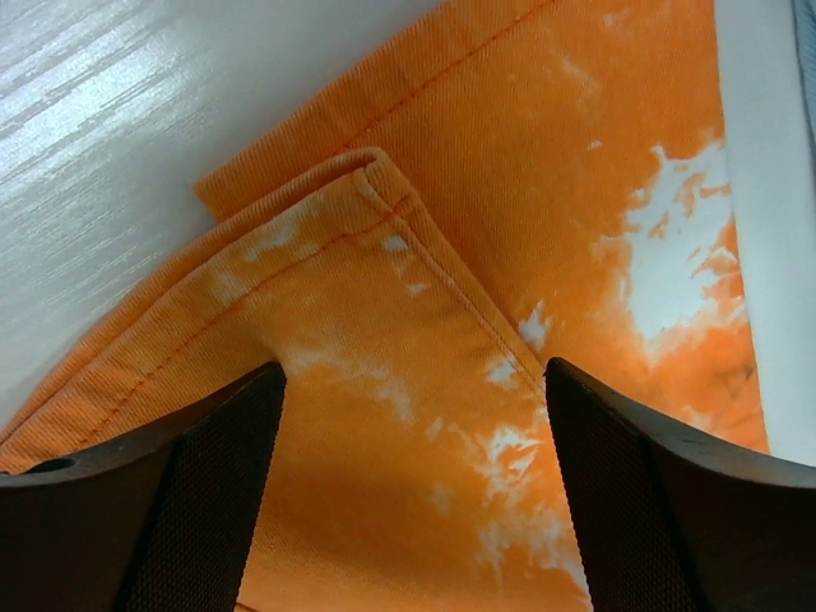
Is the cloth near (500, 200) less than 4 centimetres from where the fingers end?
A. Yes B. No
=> B
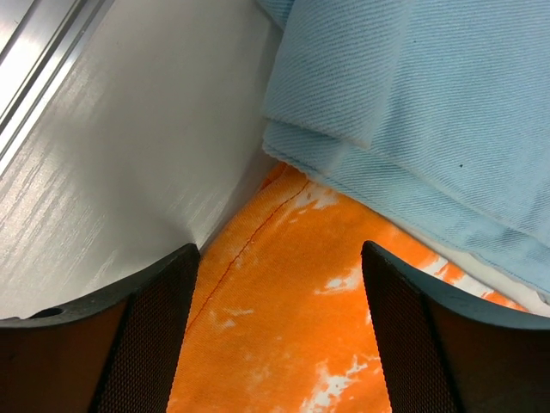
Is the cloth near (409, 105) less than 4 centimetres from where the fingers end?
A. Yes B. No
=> B
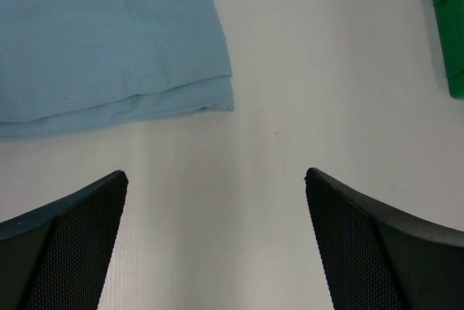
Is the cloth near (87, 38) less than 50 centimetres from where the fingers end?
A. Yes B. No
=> A
